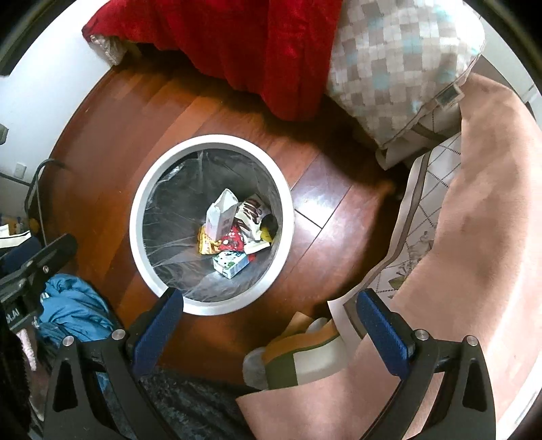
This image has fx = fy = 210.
Prompt: Can you tell me which is farther away, the point at (251, 58) or the point at (299, 203)?
Response: the point at (299, 203)

Prompt: Estimate the distance between the camera and the bin at pixel (210, 139).
Response: ~274 mm

Prompt: Tell me whether the point at (348, 363) is closer to the camera than the point at (157, 104).
Response: yes

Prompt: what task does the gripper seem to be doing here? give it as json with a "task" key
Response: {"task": "putting trash in a bin or tidying up a room"}

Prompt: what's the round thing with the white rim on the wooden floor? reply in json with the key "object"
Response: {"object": "trash bin"}

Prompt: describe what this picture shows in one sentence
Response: a view from above of a lined round bin with a few wrappers and small packages in it, standing on a reddish-brown wooden floor with red, checked and pinkish fabrics around it and black gripper fingers at the edges.

